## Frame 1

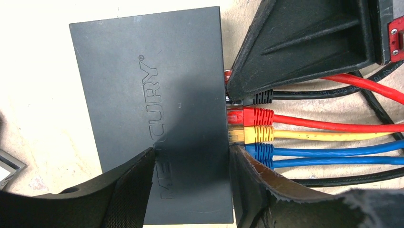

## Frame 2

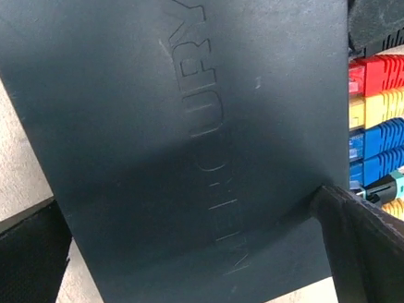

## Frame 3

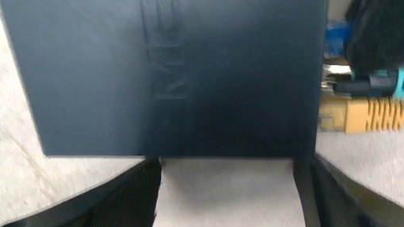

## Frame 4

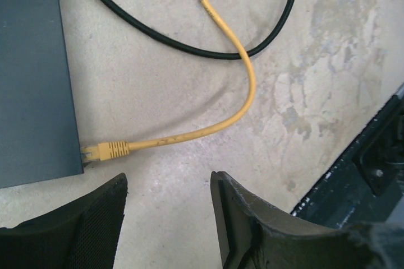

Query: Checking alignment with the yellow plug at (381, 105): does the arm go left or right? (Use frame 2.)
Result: Right.
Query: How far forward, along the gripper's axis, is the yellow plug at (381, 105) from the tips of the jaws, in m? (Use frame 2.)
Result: 0.025 m.
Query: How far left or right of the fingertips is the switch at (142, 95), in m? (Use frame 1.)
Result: Left by 0.034 m.
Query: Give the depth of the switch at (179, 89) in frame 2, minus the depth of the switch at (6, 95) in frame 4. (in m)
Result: -0.032 m.
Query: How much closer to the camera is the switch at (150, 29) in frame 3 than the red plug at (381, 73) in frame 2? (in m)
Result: 0.039 m.
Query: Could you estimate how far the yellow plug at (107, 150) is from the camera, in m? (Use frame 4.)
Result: 0.175 m.
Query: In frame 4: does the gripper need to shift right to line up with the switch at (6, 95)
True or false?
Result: False.
